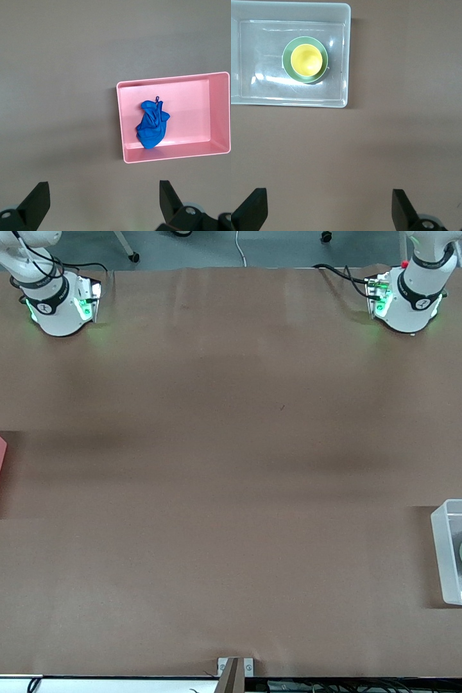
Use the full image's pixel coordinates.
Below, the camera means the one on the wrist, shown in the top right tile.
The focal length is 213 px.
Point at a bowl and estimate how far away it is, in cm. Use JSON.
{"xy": [290, 51], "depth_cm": 57.2}
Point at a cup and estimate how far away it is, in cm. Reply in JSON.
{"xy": [307, 60], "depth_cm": 56.5}
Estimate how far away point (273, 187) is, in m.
0.638
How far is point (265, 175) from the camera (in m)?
0.634
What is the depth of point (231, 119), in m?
0.613
